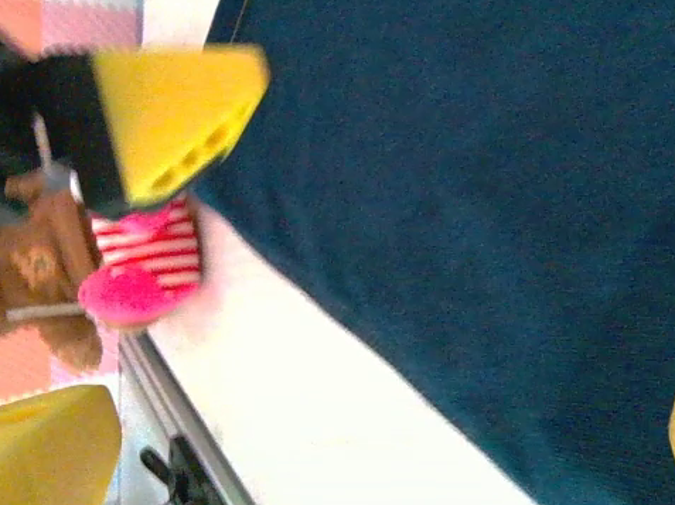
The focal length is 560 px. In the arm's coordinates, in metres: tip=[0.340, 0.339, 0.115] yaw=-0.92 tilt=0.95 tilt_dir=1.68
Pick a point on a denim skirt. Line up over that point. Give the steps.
Denim skirt: pixel (546, 144)
Going straight down, the gripper lands at: (650, 323)
Offset right in the image: about -0.030 m
Offset up in the image: about 0.051 m
Image right, in the arm's axes = (cos(yaw), sin(yaw)) = (cos(-0.92), sin(-0.92)) = (0.606, -0.796)
Image up, in the arm's axes = (-sin(yaw), cos(yaw)) = (0.796, 0.606)
Move = offset right * image right + offset up * image up = -0.030 * (0.606, -0.796) + 0.051 * (0.796, 0.606) = (0.022, 0.055) m
Target = tip + move = (0.340, 0.339) + (0.022, 0.055) = (0.362, 0.394) m
Length of the move = sqrt(0.022^2 + 0.055^2) = 0.059 m
Already lined up (within 0.02 m)? 0.059 >= 0.02, so no
